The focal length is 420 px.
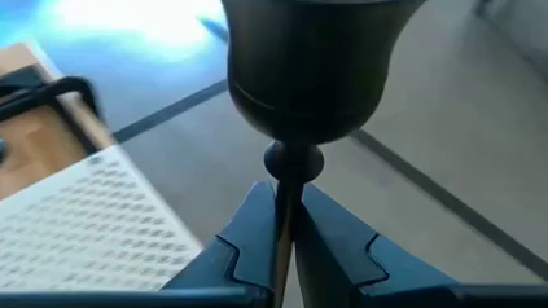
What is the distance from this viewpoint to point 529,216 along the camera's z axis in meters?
1.62

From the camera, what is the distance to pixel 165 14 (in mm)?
2471

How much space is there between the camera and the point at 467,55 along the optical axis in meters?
2.33

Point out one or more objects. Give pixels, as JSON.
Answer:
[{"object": "tall black candlestick", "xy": [318, 21]}]

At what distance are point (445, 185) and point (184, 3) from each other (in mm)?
1848

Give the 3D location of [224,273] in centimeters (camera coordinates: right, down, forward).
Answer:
(-0.7, 1.8, 6.3)

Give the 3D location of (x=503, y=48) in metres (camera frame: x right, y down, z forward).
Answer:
(1.279, -0.592, 2.392)

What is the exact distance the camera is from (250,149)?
1802mm

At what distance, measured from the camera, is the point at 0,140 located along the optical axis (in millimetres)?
574

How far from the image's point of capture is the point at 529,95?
6.967 feet

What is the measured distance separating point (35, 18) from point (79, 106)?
2168 millimetres

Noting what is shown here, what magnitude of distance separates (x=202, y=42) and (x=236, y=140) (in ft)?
2.54

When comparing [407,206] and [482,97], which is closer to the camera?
[407,206]

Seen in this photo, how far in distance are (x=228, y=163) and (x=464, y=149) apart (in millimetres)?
1005

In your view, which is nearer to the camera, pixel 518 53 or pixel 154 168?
pixel 154 168

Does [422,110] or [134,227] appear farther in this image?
[422,110]

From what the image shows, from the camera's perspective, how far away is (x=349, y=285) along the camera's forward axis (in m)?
0.07

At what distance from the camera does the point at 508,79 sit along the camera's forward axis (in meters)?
2.20
